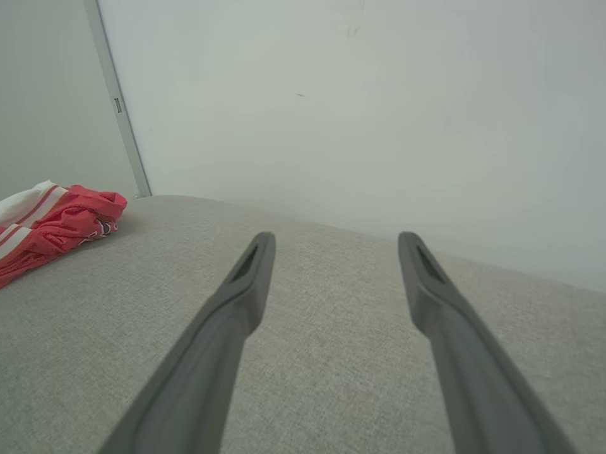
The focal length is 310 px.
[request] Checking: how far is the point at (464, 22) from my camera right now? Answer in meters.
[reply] approximately 0.369 meters
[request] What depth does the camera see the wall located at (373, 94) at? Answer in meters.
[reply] approximately 0.475 meters
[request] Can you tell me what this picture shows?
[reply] A gripper's two dark fingers reach over a mostly bare speckled surface, with a crumpled red and white cloth at the left and pale walls behind.
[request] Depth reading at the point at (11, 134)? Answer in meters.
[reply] approximately 0.726 meters
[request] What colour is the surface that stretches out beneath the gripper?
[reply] It is a speckled grey.
